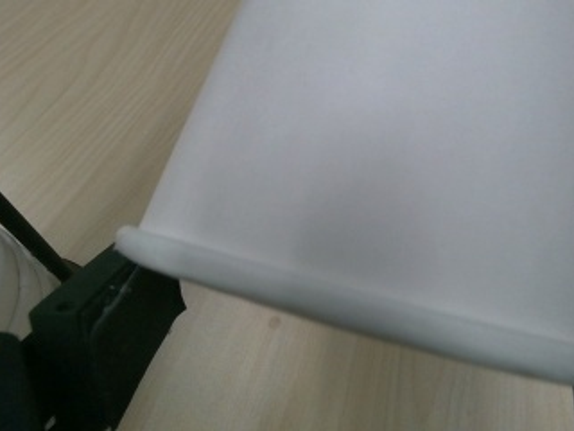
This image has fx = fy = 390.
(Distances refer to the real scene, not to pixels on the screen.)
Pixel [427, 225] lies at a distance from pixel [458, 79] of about 2.6 cm.
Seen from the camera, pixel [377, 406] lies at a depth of 18.1 cm.
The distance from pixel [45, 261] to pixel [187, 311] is 7.0 cm.
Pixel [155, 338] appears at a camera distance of 8.2 cm.
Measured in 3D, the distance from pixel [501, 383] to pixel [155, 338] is 17.9 cm.
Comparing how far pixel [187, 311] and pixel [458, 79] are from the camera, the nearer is pixel [458, 79].
